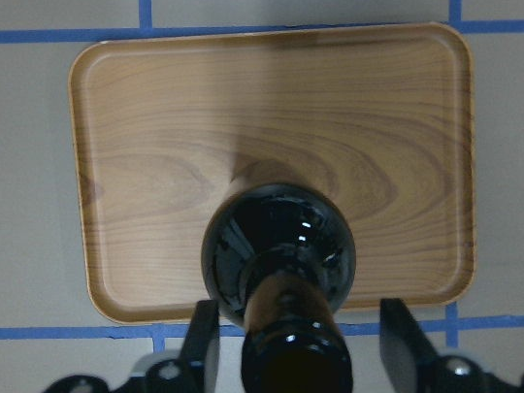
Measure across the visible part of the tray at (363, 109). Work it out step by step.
Actual size ~ 31.2 cm
Edges: (79, 185), (472, 161)
Size in the image = sqrt((472 - 79)**2 + (185 - 161)**2) = 394 px
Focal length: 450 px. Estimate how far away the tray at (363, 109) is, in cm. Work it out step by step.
Distance = focal length * actual size / size in the image = 450 * 31.2 / 394 = 35.6 cm
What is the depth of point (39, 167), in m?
0.359
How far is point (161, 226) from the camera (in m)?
0.362
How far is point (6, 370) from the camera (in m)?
0.374
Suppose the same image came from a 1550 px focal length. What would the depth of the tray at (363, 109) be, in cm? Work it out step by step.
Distance = focal length * actual size / size in the image = 1550 * 31.2 / 394 = 122.7 cm
